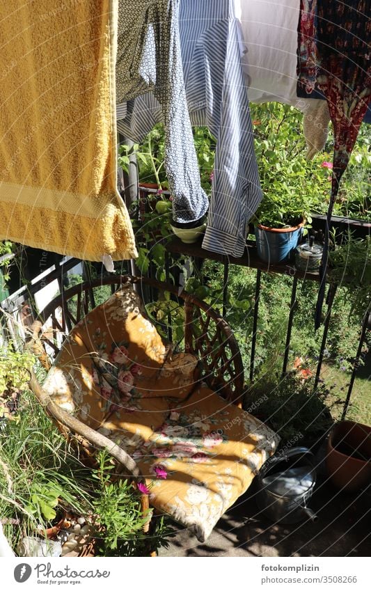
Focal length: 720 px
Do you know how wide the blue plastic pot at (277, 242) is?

14.8 centimetres.

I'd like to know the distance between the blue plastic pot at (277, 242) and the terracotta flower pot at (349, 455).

77.5 centimetres.

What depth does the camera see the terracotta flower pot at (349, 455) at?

239.9 centimetres.

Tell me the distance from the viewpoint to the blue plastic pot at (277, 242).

219.6 centimetres.

